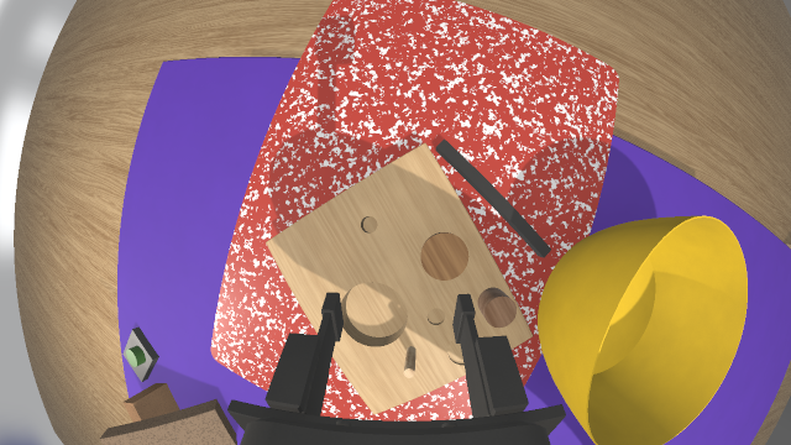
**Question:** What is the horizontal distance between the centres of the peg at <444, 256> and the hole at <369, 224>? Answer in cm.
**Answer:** 5.8 centimetres.

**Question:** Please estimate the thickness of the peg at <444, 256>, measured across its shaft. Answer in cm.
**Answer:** 3.3 centimetres.

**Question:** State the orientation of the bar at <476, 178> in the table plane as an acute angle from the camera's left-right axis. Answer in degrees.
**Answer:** 45°.

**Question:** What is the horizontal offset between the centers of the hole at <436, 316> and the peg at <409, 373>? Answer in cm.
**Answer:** 3.4 centimetres.

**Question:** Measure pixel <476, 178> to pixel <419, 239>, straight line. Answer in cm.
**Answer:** 6.6 centimetres.

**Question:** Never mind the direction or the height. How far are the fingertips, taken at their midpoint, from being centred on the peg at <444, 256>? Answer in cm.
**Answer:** 3.6 centimetres.

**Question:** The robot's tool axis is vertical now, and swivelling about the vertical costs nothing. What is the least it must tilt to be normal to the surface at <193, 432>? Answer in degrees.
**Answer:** 36°.

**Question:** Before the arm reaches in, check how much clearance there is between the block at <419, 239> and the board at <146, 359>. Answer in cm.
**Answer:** 25.9 centimetres.

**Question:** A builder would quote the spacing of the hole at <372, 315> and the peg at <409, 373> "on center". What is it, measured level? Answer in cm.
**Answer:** 4.1 centimetres.

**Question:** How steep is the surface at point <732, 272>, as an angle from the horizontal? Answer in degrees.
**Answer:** 90°.

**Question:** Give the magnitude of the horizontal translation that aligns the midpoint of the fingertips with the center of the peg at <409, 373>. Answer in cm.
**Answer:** 5.2 centimetres.

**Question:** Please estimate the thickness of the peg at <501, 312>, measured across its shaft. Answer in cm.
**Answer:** 2.2 centimetres.

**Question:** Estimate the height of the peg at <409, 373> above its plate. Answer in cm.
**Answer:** 3.7 centimetres.

